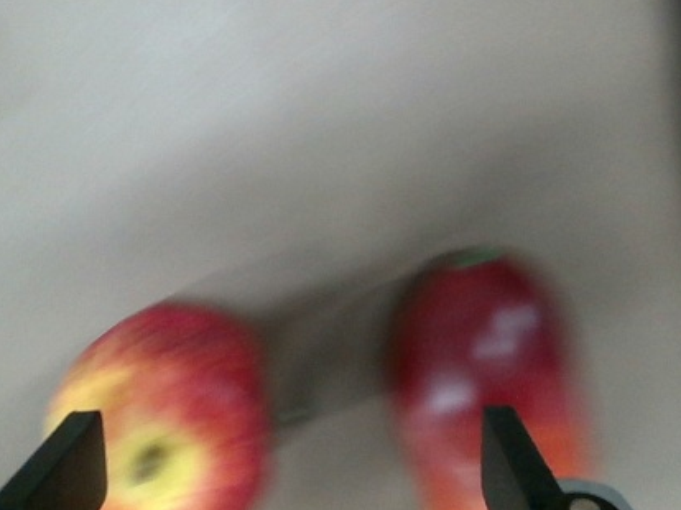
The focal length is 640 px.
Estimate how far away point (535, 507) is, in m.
0.112
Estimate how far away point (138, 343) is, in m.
0.194
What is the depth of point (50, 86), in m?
0.223
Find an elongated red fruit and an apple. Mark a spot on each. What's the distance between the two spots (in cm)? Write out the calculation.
Elongated red fruit: pixel (484, 362), depth: about 19.6 cm
Apple: pixel (160, 448), depth: about 18.1 cm
Gap across the image: about 9.8 cm
Depth gap = 19.6 - 18.1 = 1.5 cm
Distance = sqrt(gap across the image^2 + depth gap^2) = sqrt(9.8^2 + 1.5^2) = 9.9 cm
